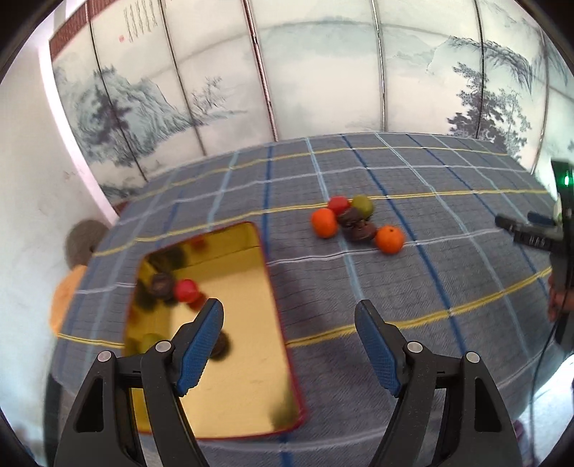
Query: Could you tell me the width of the smaller orange fruit at (323,221) (cm)?
Result: I'd estimate 3.2 cm.
Query: Report the depth value at the small red fruit at (186,291). Use cm.
Result: Maybe 24.6 cm.
Query: In this picture, how far from the camera is the smaller orange fruit at (323,221) (cm)?
Result: It's roughly 28.2 cm from the lens.
Query: Estimate depth: the green fruit at (361,201). Use cm.
Result: Roughly 29.9 cm from the viewpoint.
